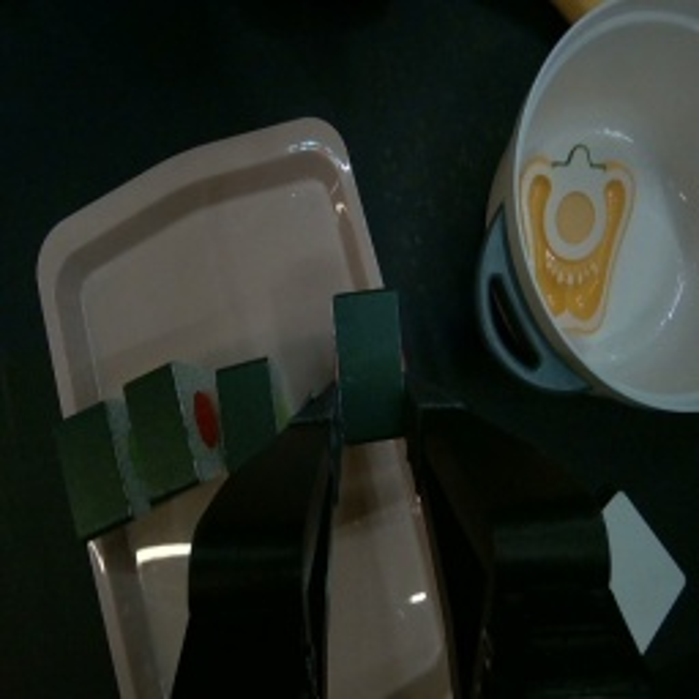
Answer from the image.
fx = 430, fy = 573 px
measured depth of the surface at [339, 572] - 20 centimeters.
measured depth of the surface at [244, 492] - 8 centimeters.
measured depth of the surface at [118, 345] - 20 centimeters.
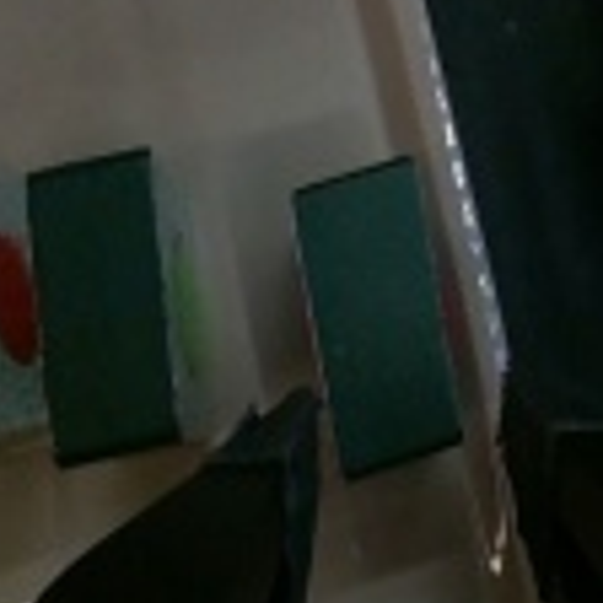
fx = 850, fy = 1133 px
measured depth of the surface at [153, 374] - 15 centimeters.
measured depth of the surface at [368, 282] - 15 centimeters.
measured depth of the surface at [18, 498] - 18 centimeters.
